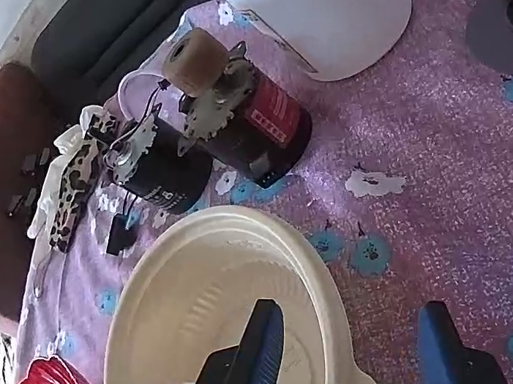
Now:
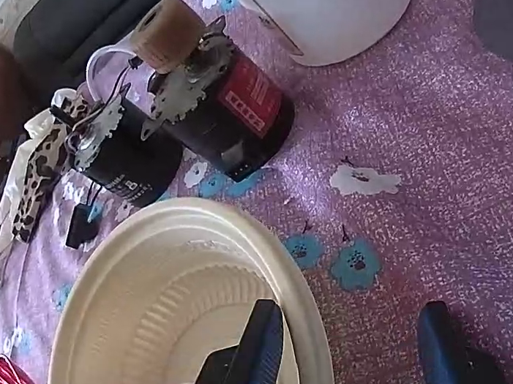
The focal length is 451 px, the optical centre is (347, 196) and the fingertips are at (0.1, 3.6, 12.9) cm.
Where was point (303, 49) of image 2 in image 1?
[316, 67]
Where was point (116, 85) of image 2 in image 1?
[148, 105]
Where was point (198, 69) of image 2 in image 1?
[225, 90]
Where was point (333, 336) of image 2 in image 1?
[353, 316]
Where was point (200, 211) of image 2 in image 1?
[235, 215]
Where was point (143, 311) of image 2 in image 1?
[188, 306]
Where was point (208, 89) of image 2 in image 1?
[235, 109]
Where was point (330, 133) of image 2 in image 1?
[344, 142]
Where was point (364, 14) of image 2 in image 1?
[369, 34]
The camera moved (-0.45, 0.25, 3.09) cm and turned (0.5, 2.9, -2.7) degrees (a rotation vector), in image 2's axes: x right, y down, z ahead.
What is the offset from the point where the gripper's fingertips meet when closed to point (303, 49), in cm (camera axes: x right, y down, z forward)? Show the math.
Same point in image 1: (316, 67)
Lens distortion: too large to triangulate
Depth by eye ≈ 23.2 cm
Right of the camera ≈ -2.3 cm
Down from the camera ≈ -7.9 cm
From the fingertips = (right, down, depth) − fingertips = (-2.3, -7.9, 23.2) − (0.1, 3.6, 12.9) = (-2.4, -11.5, 10.3) cm
Is that point where the fingertips would close? no
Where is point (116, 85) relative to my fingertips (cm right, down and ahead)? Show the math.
Same point in image 1: (148, 105)
Lens distortion: too large to triangulate
Depth by eye ≈ 26.4 cm
Right of the camera ≈ -15.2 cm
Down from the camera ≈ -7.3 cm
From the fingertips = (right, down, depth) − fingertips = (-15.2, -7.3, 26.4) − (0.1, 3.6, 12.9) = (-15.3, -10.9, 13.5) cm
Is that point where the fingertips would close? no
